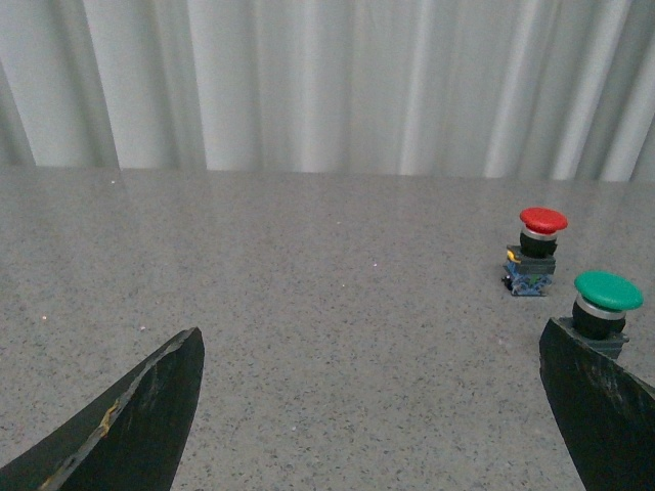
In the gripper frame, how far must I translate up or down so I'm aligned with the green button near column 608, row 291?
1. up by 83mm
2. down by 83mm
2
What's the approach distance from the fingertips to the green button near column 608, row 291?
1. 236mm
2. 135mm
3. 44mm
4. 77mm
2
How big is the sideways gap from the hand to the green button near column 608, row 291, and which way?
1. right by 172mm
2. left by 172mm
1
